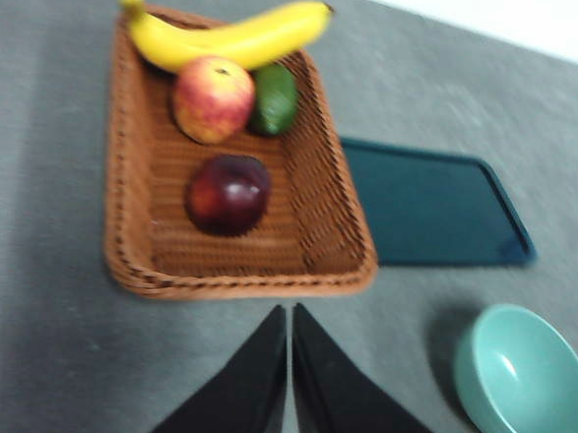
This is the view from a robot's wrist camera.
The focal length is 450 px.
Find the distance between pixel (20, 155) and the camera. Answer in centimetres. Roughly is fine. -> Pixel (20, 155) sits about 35 centimetres away.
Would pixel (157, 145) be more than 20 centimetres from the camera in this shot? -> yes
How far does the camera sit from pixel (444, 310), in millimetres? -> The depth is 433 millimetres.
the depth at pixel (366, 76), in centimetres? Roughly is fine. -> Pixel (366, 76) sits about 61 centimetres away.
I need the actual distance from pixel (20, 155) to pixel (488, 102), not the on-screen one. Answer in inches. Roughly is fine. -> The distance is about 26 inches.
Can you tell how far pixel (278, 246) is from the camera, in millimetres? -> 386 millimetres.
